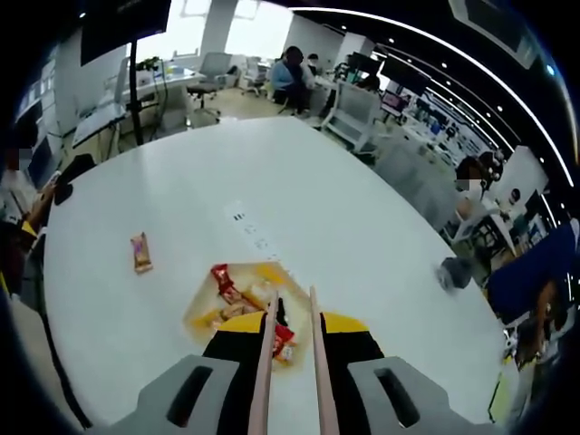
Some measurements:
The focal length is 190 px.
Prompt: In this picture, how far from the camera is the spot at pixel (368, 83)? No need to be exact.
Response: around 1328 mm

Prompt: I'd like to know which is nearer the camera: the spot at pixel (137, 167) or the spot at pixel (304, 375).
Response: the spot at pixel (304, 375)

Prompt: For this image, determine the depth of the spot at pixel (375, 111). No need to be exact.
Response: around 1245 mm

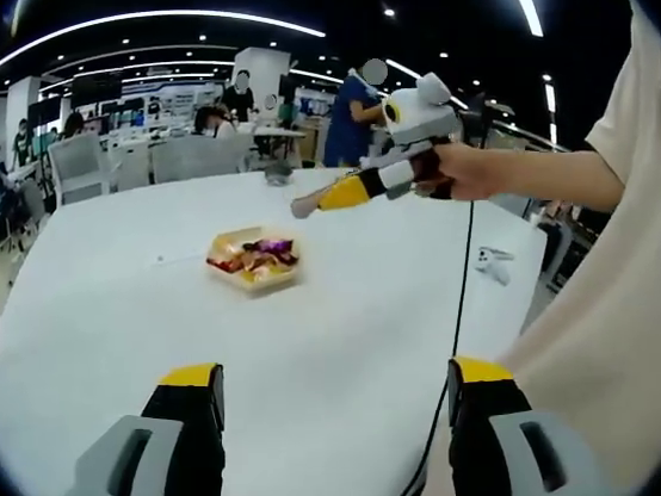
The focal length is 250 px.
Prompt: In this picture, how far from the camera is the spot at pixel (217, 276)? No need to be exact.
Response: around 464 mm

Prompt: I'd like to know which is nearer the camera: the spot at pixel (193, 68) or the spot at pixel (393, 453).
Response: the spot at pixel (393, 453)

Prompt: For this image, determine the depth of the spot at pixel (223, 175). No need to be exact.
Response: around 1032 mm

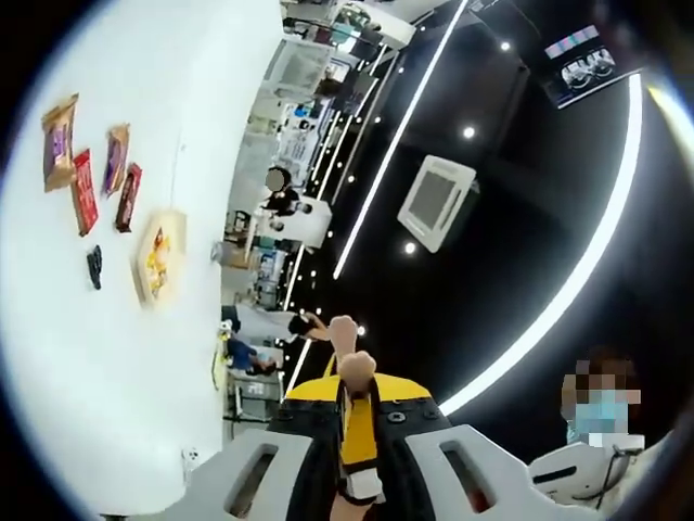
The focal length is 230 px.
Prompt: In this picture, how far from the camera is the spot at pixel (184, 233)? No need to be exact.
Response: around 419 mm

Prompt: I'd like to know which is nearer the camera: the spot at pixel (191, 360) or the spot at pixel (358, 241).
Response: the spot at pixel (191, 360)

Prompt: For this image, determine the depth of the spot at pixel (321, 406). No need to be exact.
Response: around 73 mm

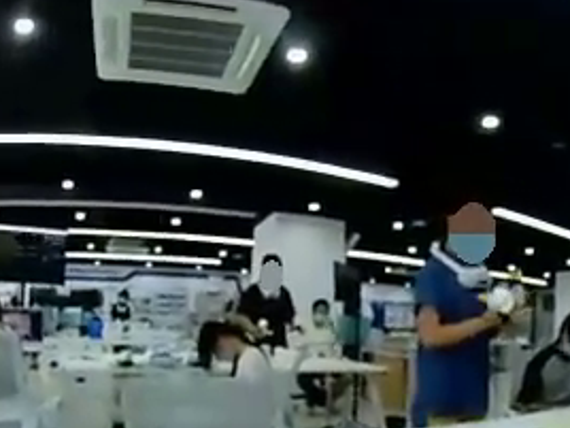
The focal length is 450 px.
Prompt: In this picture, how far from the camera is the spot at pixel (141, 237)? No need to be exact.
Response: around 5455 mm

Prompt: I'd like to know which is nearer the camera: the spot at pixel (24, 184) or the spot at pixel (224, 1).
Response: the spot at pixel (224, 1)

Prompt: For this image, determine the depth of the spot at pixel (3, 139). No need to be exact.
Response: around 3524 mm

